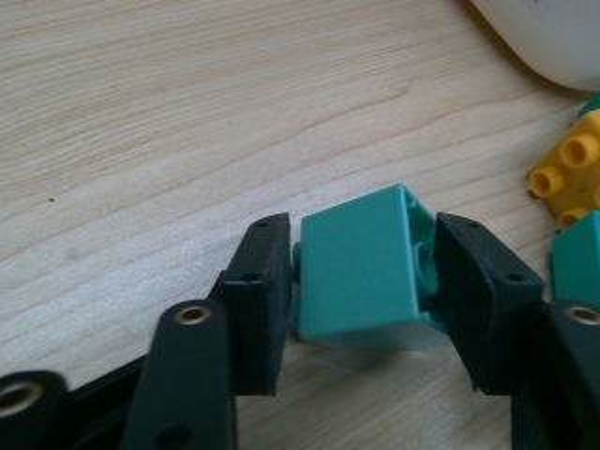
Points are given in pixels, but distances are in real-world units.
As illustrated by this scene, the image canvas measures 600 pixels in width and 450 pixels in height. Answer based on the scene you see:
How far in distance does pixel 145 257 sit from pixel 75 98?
61 millimetres

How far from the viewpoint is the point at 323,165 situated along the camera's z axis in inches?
5.11

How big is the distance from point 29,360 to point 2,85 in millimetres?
88

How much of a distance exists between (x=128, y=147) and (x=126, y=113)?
0.044 ft

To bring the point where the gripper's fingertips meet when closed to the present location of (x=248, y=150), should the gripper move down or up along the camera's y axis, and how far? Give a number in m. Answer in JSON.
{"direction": "up", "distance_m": 0.030}

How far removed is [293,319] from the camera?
3.77 inches

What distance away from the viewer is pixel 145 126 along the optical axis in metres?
0.130

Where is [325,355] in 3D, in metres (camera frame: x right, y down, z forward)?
(0.007, 0.033, 0.104)

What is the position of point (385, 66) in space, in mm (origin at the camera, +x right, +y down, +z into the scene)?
(33, -61, 153)

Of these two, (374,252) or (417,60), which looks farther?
(417,60)

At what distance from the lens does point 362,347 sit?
103 millimetres

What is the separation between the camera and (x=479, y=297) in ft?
0.233

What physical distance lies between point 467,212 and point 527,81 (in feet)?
0.239

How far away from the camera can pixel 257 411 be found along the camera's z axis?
9.7 centimetres

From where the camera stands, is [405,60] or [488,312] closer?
[488,312]

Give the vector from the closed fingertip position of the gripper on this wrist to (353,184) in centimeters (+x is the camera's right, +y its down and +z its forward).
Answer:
(0.0, -1.9, 1.6)

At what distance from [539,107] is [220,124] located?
121 mm

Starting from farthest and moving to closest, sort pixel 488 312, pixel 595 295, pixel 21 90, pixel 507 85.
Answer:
pixel 507 85
pixel 21 90
pixel 595 295
pixel 488 312

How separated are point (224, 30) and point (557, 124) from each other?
0.131 metres

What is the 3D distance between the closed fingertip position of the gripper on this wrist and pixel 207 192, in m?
0.048

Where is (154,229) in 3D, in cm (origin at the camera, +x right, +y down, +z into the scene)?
(-4.0, 0.1, 11.5)

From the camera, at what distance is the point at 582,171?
11.5 centimetres

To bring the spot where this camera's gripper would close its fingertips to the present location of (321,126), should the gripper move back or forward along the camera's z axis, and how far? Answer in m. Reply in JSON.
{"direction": "forward", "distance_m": 0.025}

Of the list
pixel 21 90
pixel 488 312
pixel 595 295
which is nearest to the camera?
pixel 488 312

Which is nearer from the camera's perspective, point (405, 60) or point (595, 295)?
point (595, 295)

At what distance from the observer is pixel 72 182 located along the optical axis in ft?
0.390

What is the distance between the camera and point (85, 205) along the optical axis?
116 millimetres
